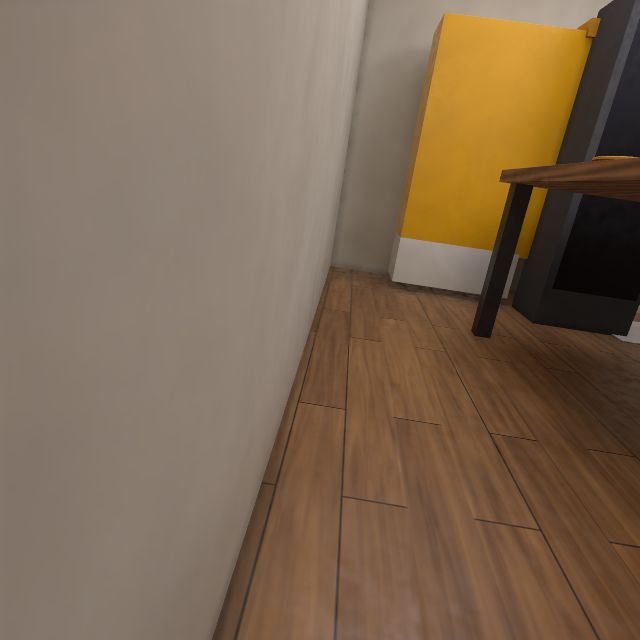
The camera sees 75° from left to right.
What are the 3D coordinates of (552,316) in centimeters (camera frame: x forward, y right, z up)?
(223.7, 124.4, 1.9)

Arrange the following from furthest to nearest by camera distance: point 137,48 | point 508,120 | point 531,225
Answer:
1. point 531,225
2. point 508,120
3. point 137,48

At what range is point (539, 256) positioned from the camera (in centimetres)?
229.8

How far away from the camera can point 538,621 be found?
24.75 inches

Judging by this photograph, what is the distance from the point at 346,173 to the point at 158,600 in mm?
2767

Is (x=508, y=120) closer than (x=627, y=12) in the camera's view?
No

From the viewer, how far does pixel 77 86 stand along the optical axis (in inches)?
5.32

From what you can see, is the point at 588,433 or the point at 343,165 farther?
the point at 343,165

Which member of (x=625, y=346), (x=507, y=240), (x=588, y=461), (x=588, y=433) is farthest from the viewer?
(x=625, y=346)

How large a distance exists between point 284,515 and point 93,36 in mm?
762

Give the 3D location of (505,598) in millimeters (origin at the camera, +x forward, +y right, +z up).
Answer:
(658, 292, -438)

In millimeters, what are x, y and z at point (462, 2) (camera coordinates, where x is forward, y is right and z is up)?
(2443, 833, 1855)

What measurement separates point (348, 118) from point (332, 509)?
2010 mm

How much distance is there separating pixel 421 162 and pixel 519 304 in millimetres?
1001

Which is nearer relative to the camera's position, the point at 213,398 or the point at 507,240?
the point at 213,398

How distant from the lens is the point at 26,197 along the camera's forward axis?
0.121m

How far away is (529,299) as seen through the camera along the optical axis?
233.8cm

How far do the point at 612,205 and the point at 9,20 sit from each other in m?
2.502

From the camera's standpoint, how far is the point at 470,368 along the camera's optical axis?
5.036 feet

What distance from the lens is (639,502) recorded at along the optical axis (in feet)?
3.053

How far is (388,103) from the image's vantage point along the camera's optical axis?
8.653 ft

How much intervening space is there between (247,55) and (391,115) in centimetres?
264.5

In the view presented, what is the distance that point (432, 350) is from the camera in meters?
1.658
